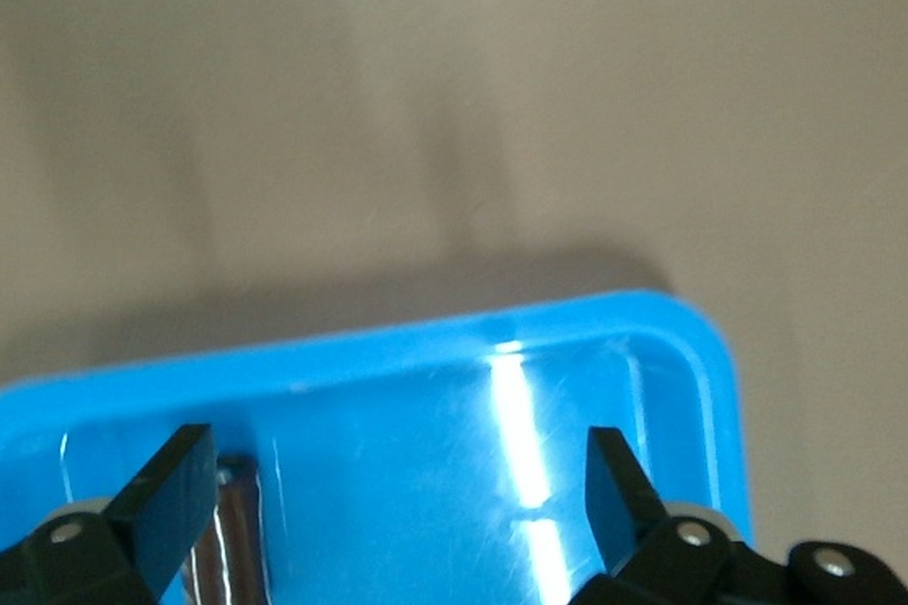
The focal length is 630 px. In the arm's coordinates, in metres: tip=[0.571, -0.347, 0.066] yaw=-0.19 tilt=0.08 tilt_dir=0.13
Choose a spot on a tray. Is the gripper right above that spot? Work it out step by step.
Tray: pixel (403, 411)
Where the gripper would land: (398, 378)
Offset right in the image ≈ 0.001 m
Offset up in the image ≈ -0.013 m
Image right, in the arm's axes = (cos(yaw), sin(yaw)) = (cos(-0.19), sin(-0.19)) = (0.982, -0.189)
Image up, in the arm's axes = (-sin(yaw), cos(yaw)) = (0.189, 0.982)
Move = offset right × image right + offset up × image up = 0.001 × (0.982, -0.189) + (-0.013) × (0.189, 0.982) = (-0.001, -0.013) m
New position = tip + move = (0.571, -0.347) + (-0.001, -0.013) = (0.570, -0.360) m
Length of the move = √((-0.001)² + (-0.013)²) = 0.013 m
Lined up (within 0.02 m)? 0.013 < 0.02, so yes
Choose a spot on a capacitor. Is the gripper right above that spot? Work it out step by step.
Capacitor: pixel (232, 543)
Where the gripper would land: (398, 378)
Offset right in the image ≈ -0.057 m
Offset up in the image ≈ -0.048 m
Image right, in the arm's axes = (cos(yaw), sin(yaw)) = (cos(-0.19), sin(-0.19)) = (0.982, -0.189)
Image up, in the arm's axes = (-sin(yaw), cos(yaw)) = (0.189, 0.982)
Move = offset right × image right + offset up × image up = -0.057 × (0.982, -0.189) + (-0.048) × (0.189, 0.982) = (-0.065, -0.036) m
New position = tip + move = (0.571, -0.347) + (-0.065, -0.036) = (0.506, -0.383) m
Length of the move = √((-0.065)² + (-0.036)²) = 0.074 m
Lined up (within 0.02 m)? 0.074 ≥ 0.02, so no
